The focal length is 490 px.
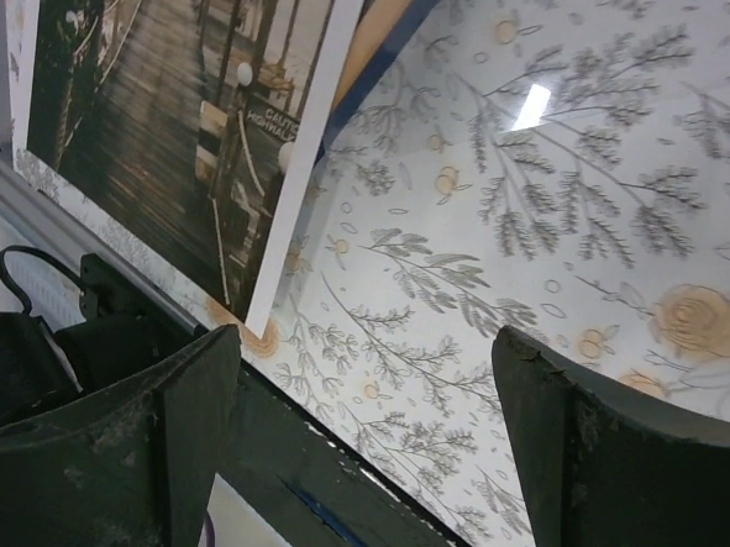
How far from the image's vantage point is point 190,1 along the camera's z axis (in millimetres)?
277

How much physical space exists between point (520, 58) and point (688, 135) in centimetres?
7.1

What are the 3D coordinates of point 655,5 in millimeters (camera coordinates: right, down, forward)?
(104, -96, 172)

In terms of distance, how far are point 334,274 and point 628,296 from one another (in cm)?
15.5

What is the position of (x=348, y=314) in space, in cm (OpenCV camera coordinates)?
(-0.9, 2.4, 28.8)

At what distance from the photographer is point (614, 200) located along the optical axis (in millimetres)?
194

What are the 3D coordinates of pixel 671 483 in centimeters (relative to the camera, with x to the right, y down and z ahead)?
(4.0, 2.8, 6.2)

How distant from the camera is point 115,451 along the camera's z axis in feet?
0.259

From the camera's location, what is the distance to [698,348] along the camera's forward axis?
188 mm

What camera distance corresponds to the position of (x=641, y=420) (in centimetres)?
7.6

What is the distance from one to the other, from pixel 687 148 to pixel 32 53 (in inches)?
17.53

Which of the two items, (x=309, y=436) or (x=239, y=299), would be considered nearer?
(x=239, y=299)

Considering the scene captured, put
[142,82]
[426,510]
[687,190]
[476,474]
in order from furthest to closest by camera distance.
[142,82], [426,510], [476,474], [687,190]

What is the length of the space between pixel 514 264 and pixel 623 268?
0.046 metres

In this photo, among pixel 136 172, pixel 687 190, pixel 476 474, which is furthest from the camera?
pixel 136 172

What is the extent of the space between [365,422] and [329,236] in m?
0.118

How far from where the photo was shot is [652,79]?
0.177 metres

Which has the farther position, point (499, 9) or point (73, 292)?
point (73, 292)

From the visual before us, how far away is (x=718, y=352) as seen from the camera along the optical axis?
185mm

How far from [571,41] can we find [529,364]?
0.141 m

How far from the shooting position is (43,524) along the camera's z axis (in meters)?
0.062

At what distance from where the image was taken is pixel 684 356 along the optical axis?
0.630 ft

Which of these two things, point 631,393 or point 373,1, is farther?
point 373,1
